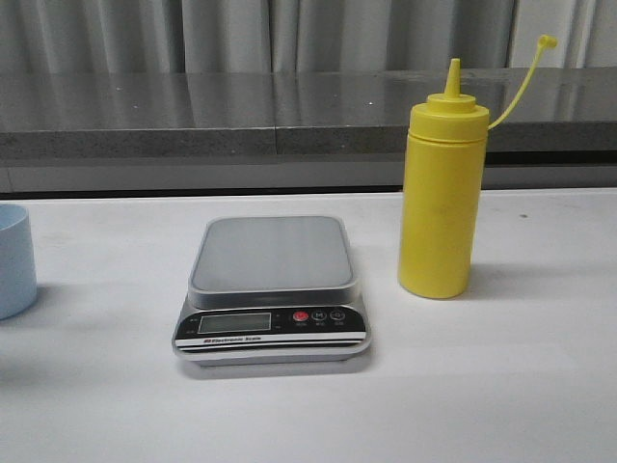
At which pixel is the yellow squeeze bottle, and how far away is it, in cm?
(448, 135), 36.8 cm
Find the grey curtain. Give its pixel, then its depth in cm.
(38, 37), 126.0 cm
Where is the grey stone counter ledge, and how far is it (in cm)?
(557, 114), 123.0 cm
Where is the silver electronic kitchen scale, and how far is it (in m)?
(272, 303), 0.379 m
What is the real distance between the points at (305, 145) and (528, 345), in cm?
38.4
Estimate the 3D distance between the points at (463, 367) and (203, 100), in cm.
106.4
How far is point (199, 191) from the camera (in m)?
0.670
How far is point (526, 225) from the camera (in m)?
0.560
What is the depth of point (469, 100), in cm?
37.4
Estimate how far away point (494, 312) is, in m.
0.404
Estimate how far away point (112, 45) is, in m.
1.204
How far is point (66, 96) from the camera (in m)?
1.232
